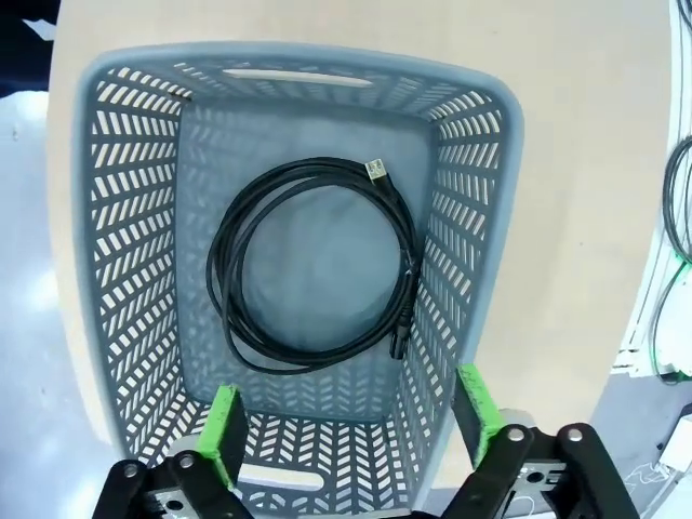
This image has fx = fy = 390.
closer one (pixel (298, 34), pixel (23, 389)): Pixel (298, 34).
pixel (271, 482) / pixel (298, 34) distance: 350 mm.
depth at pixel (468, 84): 159 mm.
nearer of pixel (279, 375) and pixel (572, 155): Pixel (572, 155).
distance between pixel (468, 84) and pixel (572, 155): 190 mm.
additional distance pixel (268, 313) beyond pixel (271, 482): 49 mm.
